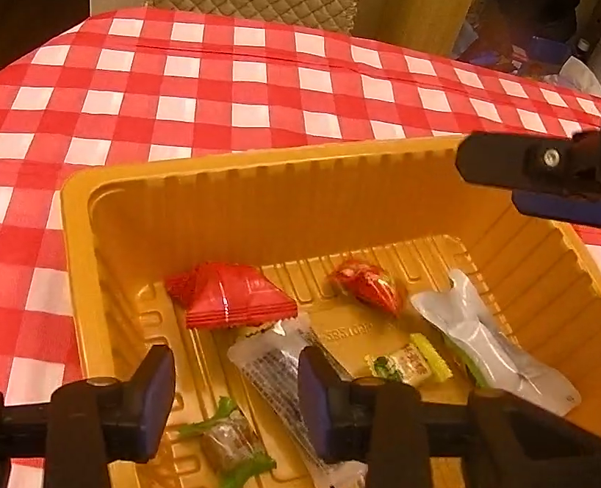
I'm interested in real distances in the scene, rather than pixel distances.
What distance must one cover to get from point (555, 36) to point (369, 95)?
0.93 m

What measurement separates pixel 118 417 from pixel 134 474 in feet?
0.29

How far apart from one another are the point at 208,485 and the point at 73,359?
91mm

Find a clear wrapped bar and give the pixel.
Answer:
(287, 384)

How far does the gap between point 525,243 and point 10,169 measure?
0.33m

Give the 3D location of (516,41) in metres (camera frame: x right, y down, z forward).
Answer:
(0.489, -0.440, 1.095)

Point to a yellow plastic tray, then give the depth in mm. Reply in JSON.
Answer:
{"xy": [269, 178], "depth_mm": 278}

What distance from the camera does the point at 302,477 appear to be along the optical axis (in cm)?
24.1

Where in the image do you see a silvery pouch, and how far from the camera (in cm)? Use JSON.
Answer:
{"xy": [488, 339], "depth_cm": 28.7}

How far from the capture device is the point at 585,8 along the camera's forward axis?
3.948ft

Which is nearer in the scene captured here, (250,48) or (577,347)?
(577,347)

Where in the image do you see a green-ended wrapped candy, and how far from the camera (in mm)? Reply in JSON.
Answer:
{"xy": [231, 438], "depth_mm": 229}

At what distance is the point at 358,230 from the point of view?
325mm

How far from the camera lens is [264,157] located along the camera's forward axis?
277mm

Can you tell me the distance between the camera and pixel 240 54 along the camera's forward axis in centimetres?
44.2

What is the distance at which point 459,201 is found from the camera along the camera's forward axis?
0.34 meters

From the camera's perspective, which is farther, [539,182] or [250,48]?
[250,48]

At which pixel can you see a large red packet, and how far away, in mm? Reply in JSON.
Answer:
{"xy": [227, 299], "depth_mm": 244}

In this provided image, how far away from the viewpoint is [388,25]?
1215 mm

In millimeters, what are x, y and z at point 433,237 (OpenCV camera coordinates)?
(88, -4, 355)

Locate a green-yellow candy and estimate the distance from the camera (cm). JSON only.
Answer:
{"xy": [408, 364], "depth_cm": 27.8}

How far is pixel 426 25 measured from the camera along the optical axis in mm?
1011
